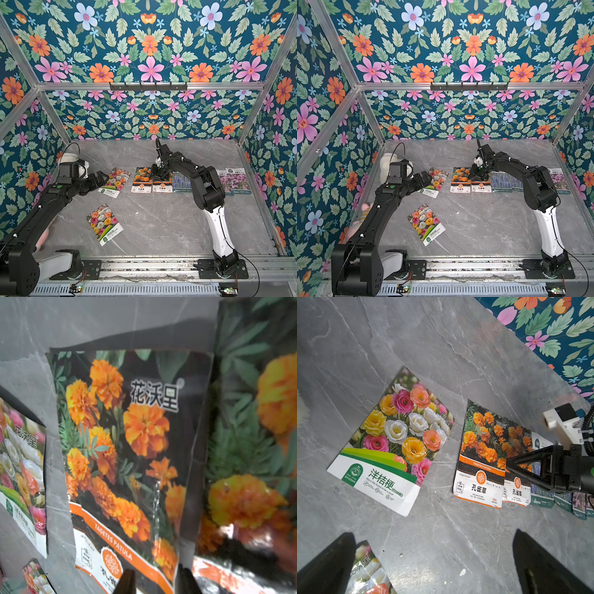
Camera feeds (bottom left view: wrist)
[request] Please state the horizontal and vertical adjustment that aligns the gripper's axis with the marigold packets at pixel x=122, y=455. Use m. Format: JSON Count right and down as positive.
[reply] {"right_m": -0.019, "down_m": -0.046}
[request] Is the marigold packets at pixel x=122, y=455 still farther away than 0.059 m along the line the tool tip is pointing? Format: JSON
[reply] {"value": false}
